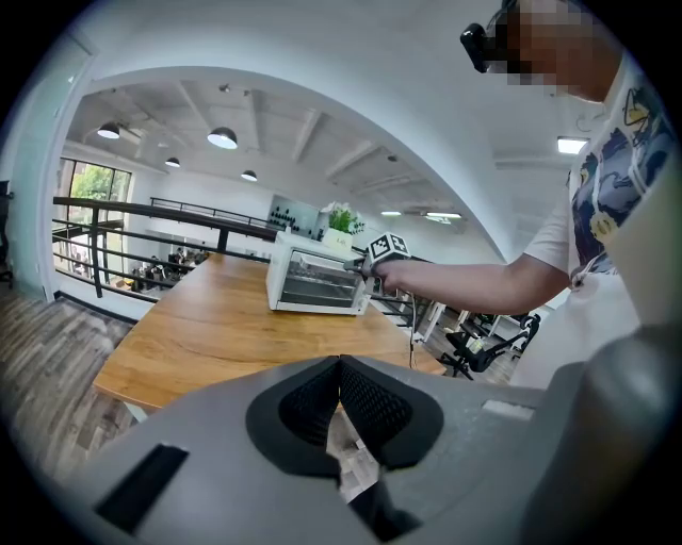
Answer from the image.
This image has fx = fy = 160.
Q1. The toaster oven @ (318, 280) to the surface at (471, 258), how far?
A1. 5.96 meters

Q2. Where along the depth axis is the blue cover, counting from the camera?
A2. not found

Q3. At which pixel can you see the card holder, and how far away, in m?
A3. not in this picture

